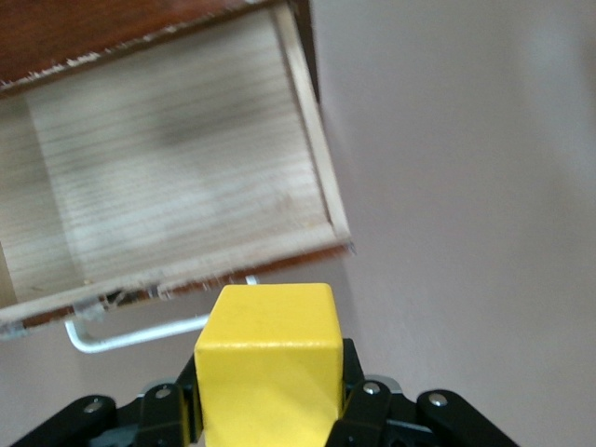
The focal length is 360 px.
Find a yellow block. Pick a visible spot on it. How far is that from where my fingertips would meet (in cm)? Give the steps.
Where the fingertips would meet: at (276, 356), depth ≈ 16.4 cm
Yellow block: at (270, 358), depth ≈ 12.4 cm
Ahead = object depth − fingertip depth = 12.4 − 16.4 = -4.0 cm
Right of the fingertips ≈ 0.1 cm
Down from the fingertips ≈ -1.3 cm
Total distance = √(ahead² + right² + down²) = √((-4.0)² + 0.1² + (-1.3)²) = 4.2 cm
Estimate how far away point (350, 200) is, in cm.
42.3
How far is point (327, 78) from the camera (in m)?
0.429
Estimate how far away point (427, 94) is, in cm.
41.7
